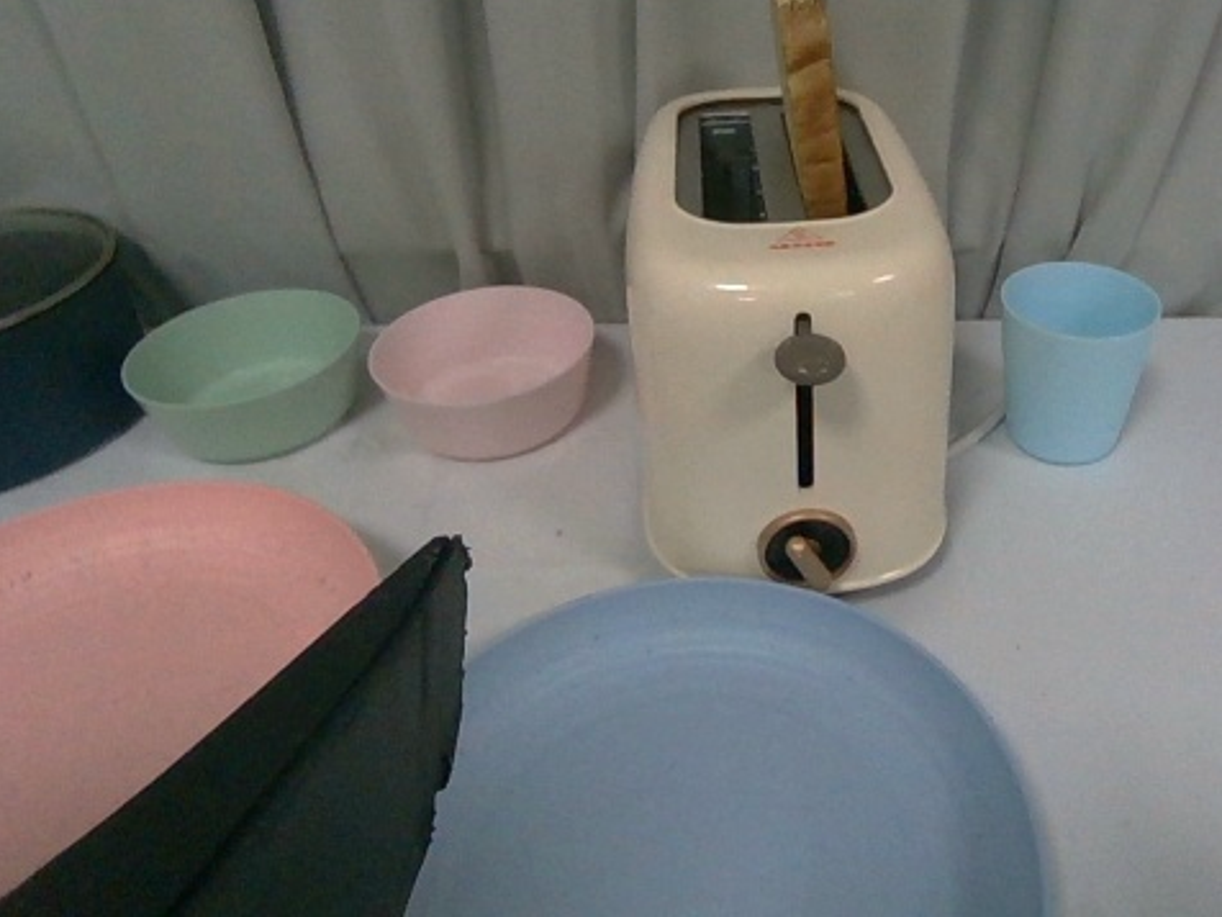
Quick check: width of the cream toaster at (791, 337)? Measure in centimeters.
Just about 12.0 centimeters.
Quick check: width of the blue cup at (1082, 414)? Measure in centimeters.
Just about 6.4 centimeters.
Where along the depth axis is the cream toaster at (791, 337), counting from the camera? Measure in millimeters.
It's roughly 354 millimeters from the lens.
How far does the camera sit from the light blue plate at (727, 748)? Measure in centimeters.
Close to 37.1 centimeters.
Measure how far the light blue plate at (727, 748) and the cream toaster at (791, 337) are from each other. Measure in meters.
Roughly 0.153 meters.
